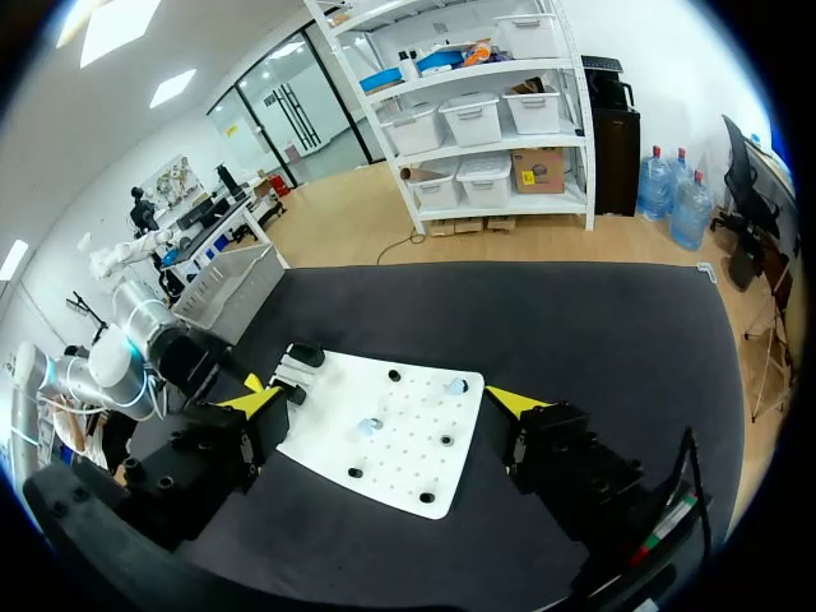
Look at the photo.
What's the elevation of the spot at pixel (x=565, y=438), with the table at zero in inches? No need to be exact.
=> roughly 7 inches
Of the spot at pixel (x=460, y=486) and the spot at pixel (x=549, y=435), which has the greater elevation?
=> the spot at pixel (x=549, y=435)
